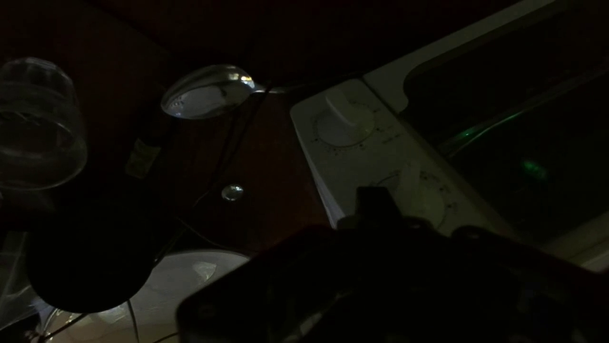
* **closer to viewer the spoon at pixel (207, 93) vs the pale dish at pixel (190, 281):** spoon
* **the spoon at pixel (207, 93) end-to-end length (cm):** 6
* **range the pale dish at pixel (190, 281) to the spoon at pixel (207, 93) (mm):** 258
